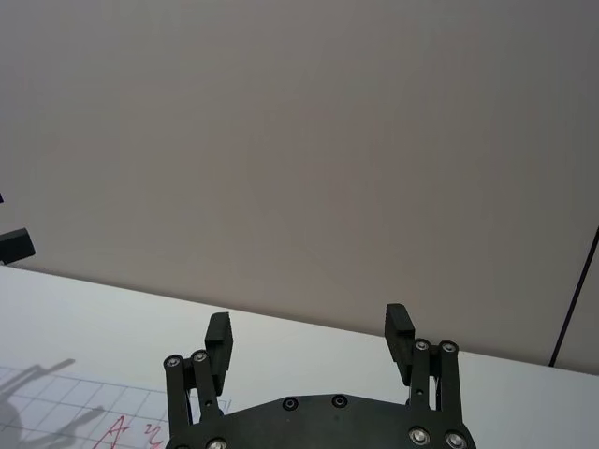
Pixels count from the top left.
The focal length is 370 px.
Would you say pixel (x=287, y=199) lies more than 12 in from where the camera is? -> yes
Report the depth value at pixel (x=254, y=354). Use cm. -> 41.4 cm
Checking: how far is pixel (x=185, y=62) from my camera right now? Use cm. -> 39.0 cm
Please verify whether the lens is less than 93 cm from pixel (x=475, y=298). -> yes
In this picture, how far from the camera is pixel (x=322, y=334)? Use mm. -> 450 mm
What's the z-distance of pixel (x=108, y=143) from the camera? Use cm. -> 44.3 cm
